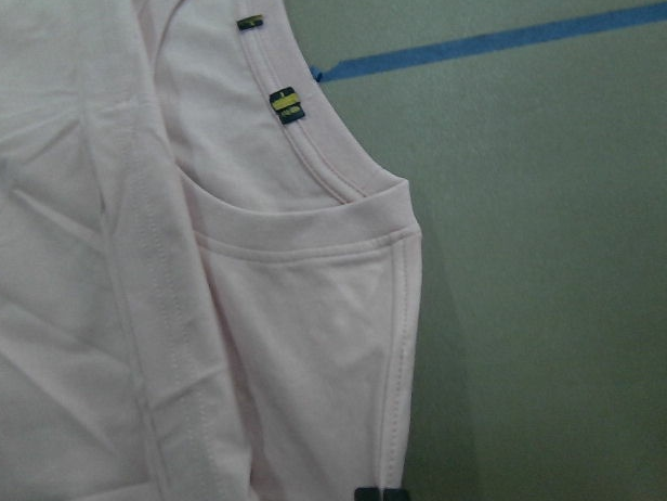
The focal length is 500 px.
How far into the scene is the spot at 251,295, counting from the camera in mm? Answer in JSON. -> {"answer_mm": 197}
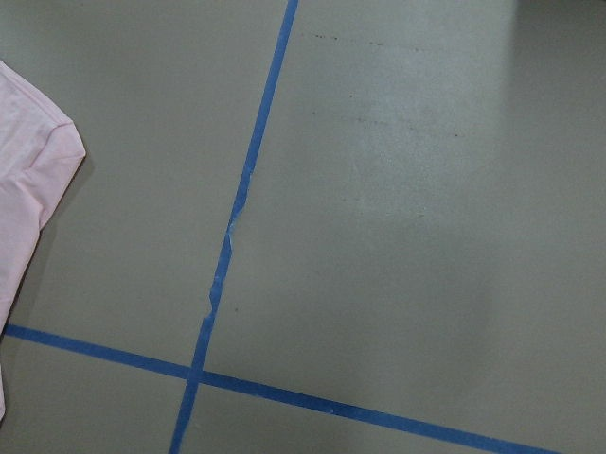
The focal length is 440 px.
How far into the scene is the spot at 307,356, counting from the camera in mm? Answer in JSON. -> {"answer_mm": 351}
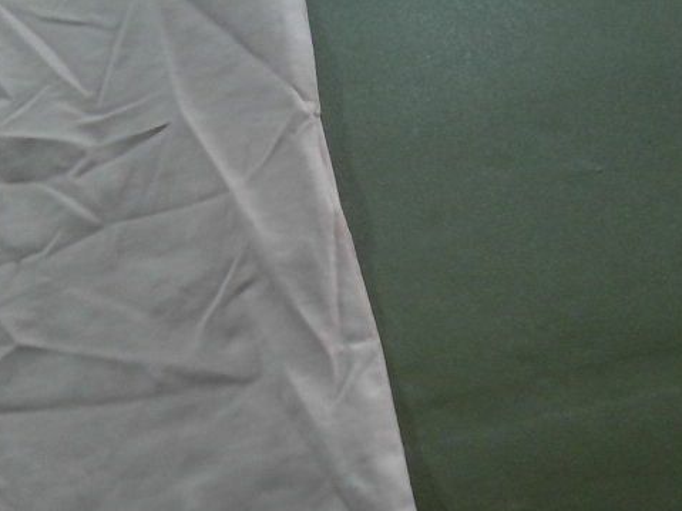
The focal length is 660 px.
How far into the scene is the spot at 141,259, counting from the camera in mm? Answer in JSON. -> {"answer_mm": 190}
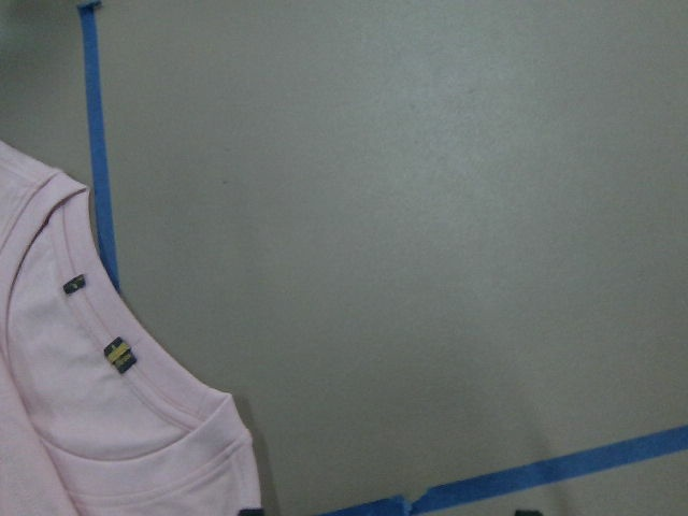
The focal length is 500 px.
How far into the scene is the spot at 459,251, counting from the camera in mm? Answer in JSON. -> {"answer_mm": 260}
